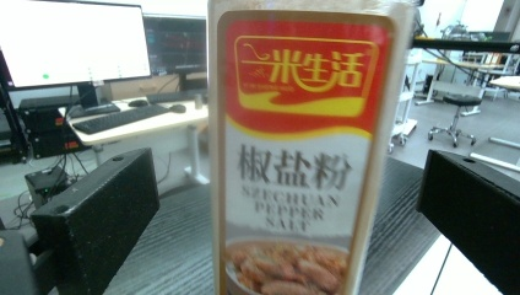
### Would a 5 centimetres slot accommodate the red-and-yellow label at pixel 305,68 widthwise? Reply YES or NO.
YES.

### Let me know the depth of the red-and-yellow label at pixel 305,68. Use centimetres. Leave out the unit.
8.5

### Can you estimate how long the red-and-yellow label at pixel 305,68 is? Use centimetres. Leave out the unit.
5.1

